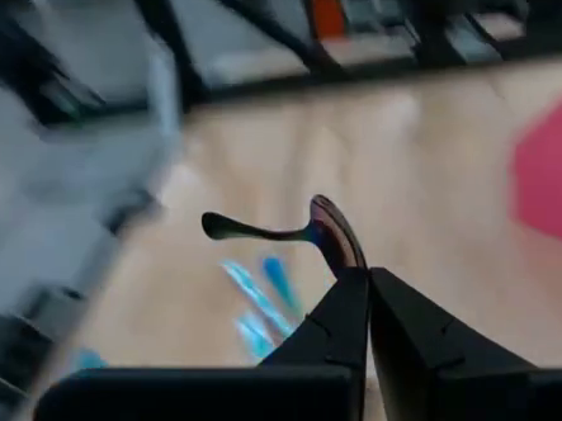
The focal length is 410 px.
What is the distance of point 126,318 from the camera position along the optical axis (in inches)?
14.09

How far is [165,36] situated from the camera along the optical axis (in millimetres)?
577

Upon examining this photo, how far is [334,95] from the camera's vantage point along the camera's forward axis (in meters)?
0.59

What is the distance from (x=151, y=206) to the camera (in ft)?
1.57

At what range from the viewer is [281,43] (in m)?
0.57

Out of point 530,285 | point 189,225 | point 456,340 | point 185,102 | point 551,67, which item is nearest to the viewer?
point 456,340

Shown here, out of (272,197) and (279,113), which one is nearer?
(272,197)

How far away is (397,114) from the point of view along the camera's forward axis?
20.05 inches

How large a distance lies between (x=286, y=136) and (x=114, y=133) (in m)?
0.32

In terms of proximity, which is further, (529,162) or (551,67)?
(551,67)

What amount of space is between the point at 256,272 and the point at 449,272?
161 mm

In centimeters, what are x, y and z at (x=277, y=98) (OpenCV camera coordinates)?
(-0.4, -17.0, 62.9)

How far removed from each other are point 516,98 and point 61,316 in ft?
1.75

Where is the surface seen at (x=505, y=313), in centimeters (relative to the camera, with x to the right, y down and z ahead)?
(15.5, 7.1, 26.8)

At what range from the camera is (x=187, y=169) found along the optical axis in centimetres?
53.1

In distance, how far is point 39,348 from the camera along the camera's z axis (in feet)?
1.07

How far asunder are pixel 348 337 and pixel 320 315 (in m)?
0.01
